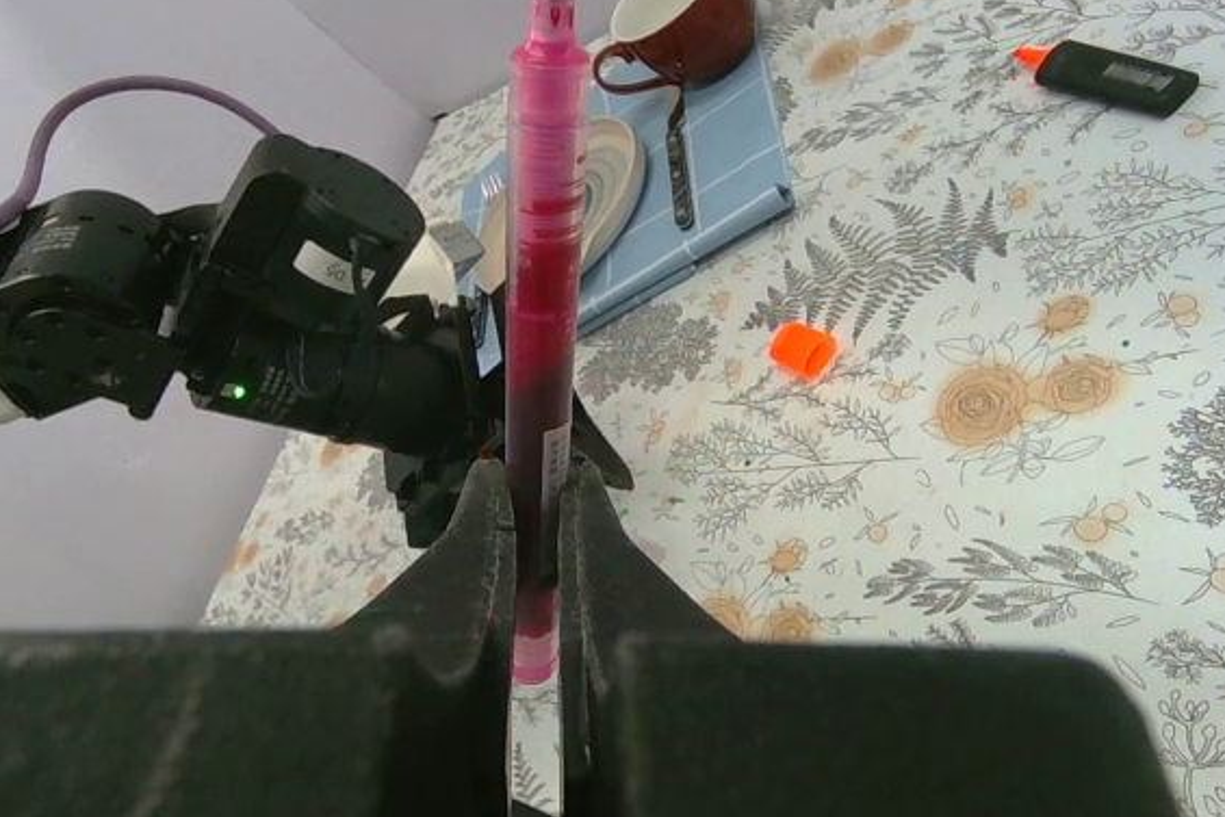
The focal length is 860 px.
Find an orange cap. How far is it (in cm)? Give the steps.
Position in the image: (803, 349)
Endpoints: (775, 336), (831, 364)
Size in the image = sqrt((831 - 775)^2 + (364 - 336)^2) = 63 px
Physical size ≈ 3.6 cm
Distance from the camera = focal length * physical size / size in the image = 860 * 3.6 / 63 = 49.1 cm
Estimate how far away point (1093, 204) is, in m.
0.41
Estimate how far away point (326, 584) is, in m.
0.72
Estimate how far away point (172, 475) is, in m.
0.89
